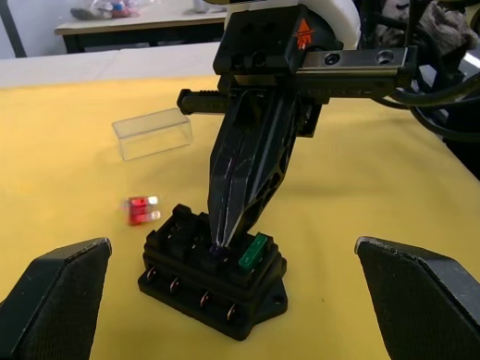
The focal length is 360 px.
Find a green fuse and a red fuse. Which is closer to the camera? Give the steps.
Green fuse: at (252, 253), depth ≈ 16.4 cm
Red fuse: at (141, 209), depth ≈ 24.3 cm
Depths: 16.4 < 24.3
Closer: green fuse
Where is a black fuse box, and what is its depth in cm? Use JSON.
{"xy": [214, 288], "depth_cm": 16.9}
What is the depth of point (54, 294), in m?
0.068
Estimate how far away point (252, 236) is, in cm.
17.9
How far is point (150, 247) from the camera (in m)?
0.187
